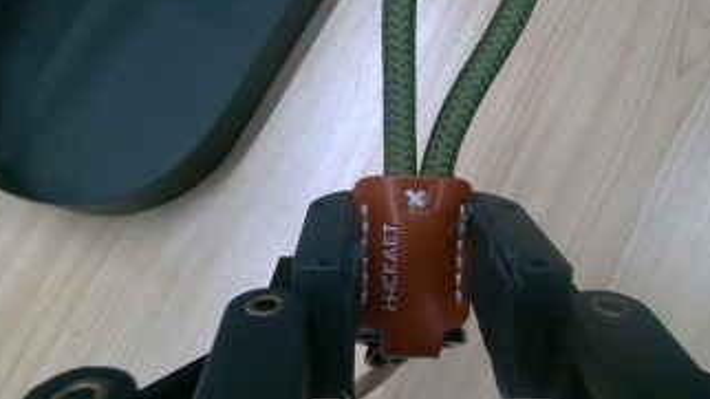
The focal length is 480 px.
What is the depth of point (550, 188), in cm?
23.8
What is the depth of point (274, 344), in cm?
6.7
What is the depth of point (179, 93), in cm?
24.8
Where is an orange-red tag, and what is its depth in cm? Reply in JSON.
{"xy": [411, 212], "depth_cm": 9.4}
